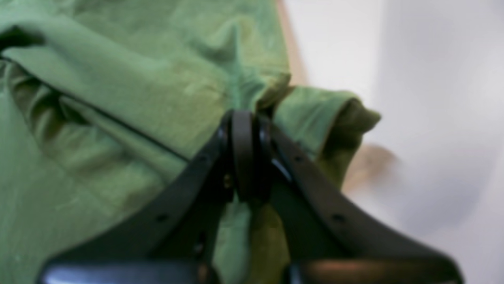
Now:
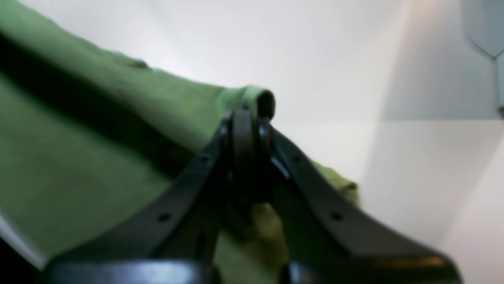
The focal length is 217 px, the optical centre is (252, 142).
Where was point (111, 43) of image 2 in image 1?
out of view
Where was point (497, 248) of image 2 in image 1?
out of view
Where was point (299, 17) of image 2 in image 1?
out of view
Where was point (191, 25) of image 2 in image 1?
out of view
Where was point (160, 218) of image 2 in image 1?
on the gripper
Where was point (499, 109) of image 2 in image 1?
out of view
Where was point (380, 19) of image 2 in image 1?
out of view
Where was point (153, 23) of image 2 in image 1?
out of view
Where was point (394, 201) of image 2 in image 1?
[420, 78]
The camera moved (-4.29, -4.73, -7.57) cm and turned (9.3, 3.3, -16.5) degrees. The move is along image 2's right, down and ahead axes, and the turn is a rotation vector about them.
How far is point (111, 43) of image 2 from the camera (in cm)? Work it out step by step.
Same point in image 1: out of view, so can't triangulate
Estimated depth ≈ 25.6 cm
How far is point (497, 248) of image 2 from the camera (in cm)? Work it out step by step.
Same point in image 1: out of view, so can't triangulate
Estimated depth ≈ 21.1 cm
